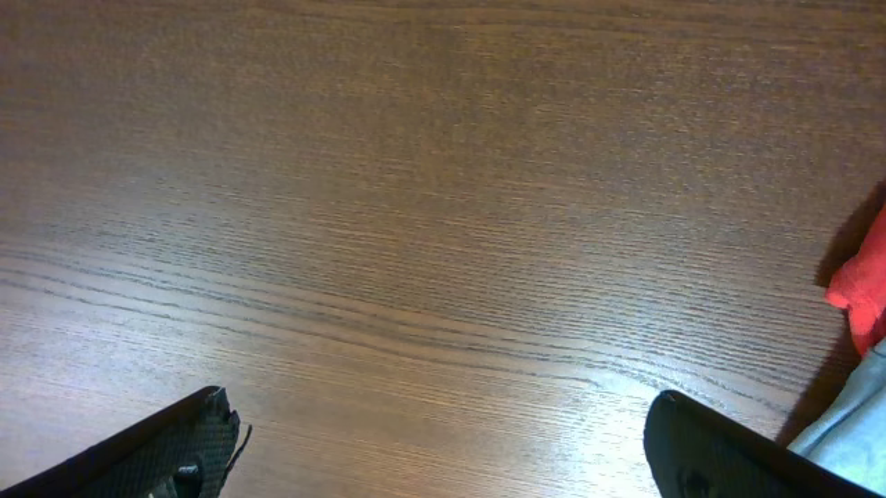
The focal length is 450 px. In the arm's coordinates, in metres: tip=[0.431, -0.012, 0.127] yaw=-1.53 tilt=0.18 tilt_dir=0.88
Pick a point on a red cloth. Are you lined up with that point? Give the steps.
Red cloth: at (856, 291)
Where the gripper would land: (477, 236)
Gap right in the image ≈ 0.166 m
Gap up in the image ≈ -0.015 m
Image right, in the arm's axes = (cos(yaw), sin(yaw)) = (cos(-1.53), sin(-1.53)) = (0.041, -0.999)
Image up, in the arm's axes = (-sin(yaw), cos(yaw)) = (0.999, 0.041)
Move = gap right × image right + gap up × image up = 0.166 × (0.041, -0.999) + (-0.015) × (0.999, 0.041) = (-0.008, -0.166) m
Target = tip + move = (0.431, -0.012) + (-0.008, -0.166) = (0.423, -0.178) m
Distance to move = √((-0.008)² + (-0.166)²) = 0.166 m
Lined up (within 0.02 m)? 0.166 ≥ 0.02, so no
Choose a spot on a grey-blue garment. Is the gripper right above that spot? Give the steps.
Grey-blue garment: at (841, 441)
Where the gripper would land: (477, 236)
Gap right in the image ≈ 0.175 m
Gap up in the image ≈ -0.090 m
Image right, in the arm's axes = (cos(yaw), sin(yaw)) = (cos(-1.53), sin(-1.53)) = (0.041, -0.999)
Image up, in the arm's axes = (-sin(yaw), cos(yaw)) = (0.999, 0.041)
Move = gap right × image right + gap up × image up = 0.175 × (0.041, -0.999) + (-0.090) × (0.999, 0.041) = (-0.083, -0.179) m
Target = tip + move = (0.431, -0.012) + (-0.083, -0.179) = (0.348, -0.191) m
Distance to move = √((-0.083)² + (-0.179)²) = 0.197 m
Lined up (within 0.02 m)? 0.197 ≥ 0.02, so no
